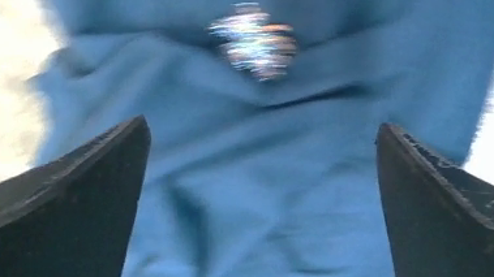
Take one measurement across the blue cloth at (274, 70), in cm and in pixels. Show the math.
Real span ≈ 25.7 cm
Edges: (46, 70), (492, 70)
Span in the image = 492 − 46 = 446 px
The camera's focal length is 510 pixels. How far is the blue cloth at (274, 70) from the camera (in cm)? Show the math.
Depth = focal length × real span ÷ span in the image = 510 × 25.7 ÷ 446 = 29.4 cm
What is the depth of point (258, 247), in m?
0.299
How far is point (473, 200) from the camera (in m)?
0.089
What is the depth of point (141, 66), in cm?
25.3
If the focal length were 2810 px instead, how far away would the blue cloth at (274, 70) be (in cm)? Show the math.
Depth = focal length × real span ÷ span in the image = 2810 × 25.7 ÷ 446 = 161.9 cm
